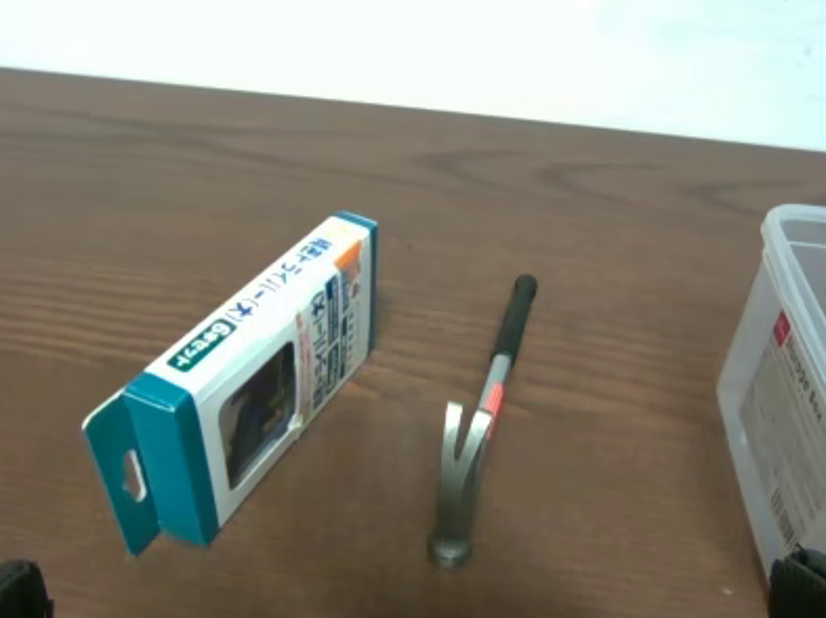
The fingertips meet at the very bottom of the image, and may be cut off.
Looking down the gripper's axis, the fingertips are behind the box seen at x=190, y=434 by twelve centimetres.
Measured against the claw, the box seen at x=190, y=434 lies left.
